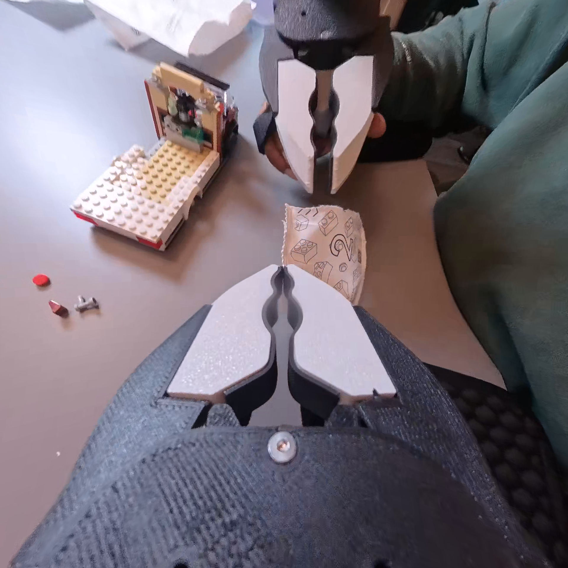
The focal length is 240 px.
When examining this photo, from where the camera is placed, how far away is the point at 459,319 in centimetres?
24.1

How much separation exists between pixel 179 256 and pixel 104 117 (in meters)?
0.180

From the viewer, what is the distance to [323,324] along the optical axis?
8.7 centimetres

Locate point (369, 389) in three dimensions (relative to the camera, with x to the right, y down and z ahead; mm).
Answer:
(23, 29, 65)

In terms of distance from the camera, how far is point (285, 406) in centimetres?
17.0

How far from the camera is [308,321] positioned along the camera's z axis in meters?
0.088

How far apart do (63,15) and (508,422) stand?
0.631 m

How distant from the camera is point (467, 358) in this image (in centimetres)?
22.3

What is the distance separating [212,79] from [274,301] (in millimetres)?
223

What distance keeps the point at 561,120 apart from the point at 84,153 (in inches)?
16.42

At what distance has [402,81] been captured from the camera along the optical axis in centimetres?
28.9

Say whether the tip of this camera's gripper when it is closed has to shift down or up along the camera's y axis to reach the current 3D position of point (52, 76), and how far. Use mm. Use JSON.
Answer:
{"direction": "up", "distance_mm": 206}

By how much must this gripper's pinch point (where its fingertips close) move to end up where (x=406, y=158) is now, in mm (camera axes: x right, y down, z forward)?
(174, -169, 193)

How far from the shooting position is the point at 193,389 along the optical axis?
6.5 centimetres

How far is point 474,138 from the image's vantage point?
199.2 cm

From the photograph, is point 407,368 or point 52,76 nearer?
point 407,368

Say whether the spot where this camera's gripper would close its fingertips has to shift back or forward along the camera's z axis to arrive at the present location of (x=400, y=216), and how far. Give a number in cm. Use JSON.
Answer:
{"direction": "forward", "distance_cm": 14.2}

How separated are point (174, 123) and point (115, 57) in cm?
18.5

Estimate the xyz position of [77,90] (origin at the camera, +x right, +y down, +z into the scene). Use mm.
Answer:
(-214, -201, 248)

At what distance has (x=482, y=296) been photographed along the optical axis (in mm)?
226

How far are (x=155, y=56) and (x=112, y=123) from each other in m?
0.143

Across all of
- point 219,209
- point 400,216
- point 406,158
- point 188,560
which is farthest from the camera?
point 406,158

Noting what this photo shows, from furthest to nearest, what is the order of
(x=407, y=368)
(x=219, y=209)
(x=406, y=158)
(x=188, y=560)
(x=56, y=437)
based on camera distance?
(x=406, y=158) > (x=219, y=209) > (x=56, y=437) > (x=407, y=368) > (x=188, y=560)

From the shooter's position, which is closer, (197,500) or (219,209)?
(197,500)

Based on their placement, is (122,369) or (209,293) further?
(209,293)

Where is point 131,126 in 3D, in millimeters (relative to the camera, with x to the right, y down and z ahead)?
(-157, -162, 245)

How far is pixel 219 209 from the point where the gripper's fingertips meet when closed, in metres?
0.122
